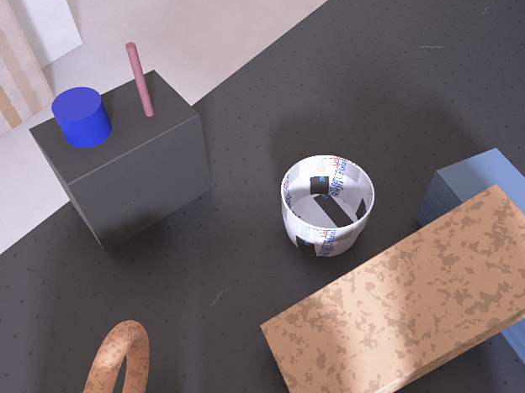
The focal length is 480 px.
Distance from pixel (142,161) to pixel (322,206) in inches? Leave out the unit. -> 4.4
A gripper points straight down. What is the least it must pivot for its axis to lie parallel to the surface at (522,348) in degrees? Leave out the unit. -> 0
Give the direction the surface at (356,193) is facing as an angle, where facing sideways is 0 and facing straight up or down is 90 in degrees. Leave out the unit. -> 6
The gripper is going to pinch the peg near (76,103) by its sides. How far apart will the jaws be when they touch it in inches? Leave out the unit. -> 0.9
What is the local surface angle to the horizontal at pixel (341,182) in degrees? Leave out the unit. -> 84
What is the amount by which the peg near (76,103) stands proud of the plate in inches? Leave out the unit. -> 0.7
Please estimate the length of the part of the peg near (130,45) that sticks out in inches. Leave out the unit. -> 1.7
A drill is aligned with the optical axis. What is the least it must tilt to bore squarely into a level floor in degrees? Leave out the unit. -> 36
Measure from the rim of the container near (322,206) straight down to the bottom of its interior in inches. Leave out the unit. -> 1.3
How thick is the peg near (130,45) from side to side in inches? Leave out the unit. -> 0.2
